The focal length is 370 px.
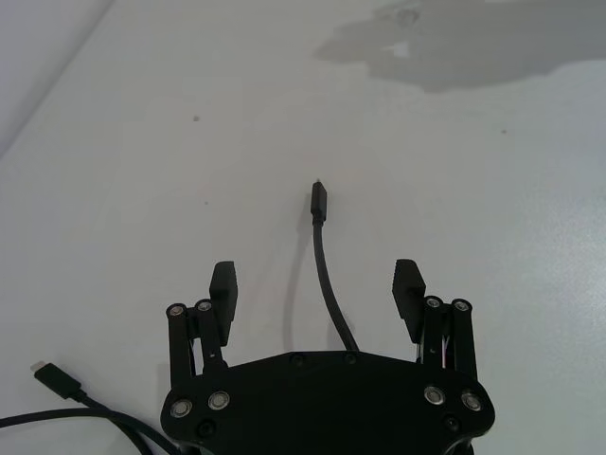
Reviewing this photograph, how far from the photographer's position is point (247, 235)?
0.984ft

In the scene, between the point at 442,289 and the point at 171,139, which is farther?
the point at 171,139

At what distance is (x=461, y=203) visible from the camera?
10.42 inches

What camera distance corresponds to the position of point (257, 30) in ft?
1.197

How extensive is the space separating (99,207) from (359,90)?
25.4cm

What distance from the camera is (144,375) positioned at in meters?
0.279

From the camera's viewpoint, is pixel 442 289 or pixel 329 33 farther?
pixel 329 33

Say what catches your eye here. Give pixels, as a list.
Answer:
- cable (329, 290)

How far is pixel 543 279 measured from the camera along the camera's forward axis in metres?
0.234

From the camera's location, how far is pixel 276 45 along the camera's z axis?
35.4cm

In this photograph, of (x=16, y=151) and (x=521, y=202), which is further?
(x=16, y=151)

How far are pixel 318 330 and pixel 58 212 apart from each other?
26.5 centimetres

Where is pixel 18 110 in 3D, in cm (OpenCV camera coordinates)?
(-28.5, -11.9, 37.0)

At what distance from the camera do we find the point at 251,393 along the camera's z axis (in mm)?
103

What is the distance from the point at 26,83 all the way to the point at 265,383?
1.382ft

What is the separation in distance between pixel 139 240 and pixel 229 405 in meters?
0.254

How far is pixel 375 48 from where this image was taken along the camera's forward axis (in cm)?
32.9

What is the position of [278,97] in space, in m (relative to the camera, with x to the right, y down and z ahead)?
(-0.021, -0.119, 0.335)
